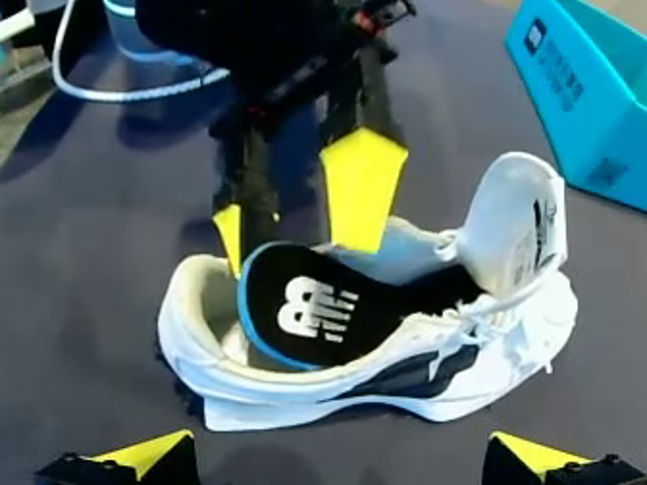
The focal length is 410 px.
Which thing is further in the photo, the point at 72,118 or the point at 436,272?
the point at 72,118

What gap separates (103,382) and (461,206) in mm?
338

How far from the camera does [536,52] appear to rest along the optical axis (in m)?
0.496

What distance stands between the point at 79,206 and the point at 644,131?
0.565 meters

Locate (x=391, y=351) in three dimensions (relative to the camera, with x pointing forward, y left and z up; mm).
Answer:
(178, -31, -49)

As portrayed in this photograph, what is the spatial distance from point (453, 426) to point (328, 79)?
0.236 meters

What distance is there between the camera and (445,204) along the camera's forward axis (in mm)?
367

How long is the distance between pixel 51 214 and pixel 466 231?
0.346 meters

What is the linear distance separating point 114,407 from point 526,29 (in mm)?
710

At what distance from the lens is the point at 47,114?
392mm

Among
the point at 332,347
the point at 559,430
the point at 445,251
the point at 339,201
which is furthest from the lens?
the point at 559,430

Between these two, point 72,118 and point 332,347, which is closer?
point 332,347

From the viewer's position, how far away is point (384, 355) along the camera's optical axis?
0.177 m

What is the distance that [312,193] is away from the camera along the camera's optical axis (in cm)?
35.4

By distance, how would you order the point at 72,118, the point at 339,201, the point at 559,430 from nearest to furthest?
the point at 339,201, the point at 559,430, the point at 72,118

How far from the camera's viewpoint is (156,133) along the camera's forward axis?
0.380 m

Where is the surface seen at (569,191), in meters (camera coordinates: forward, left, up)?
(0.411, -0.284, 0.068)

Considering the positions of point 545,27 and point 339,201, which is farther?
point 545,27

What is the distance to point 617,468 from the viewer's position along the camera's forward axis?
0.058 metres

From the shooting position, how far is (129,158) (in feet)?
1.177

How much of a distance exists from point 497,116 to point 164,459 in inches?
20.13

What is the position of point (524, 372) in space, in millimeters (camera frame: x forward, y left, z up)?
(242, -137, -86)

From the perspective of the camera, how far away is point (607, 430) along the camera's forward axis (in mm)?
258
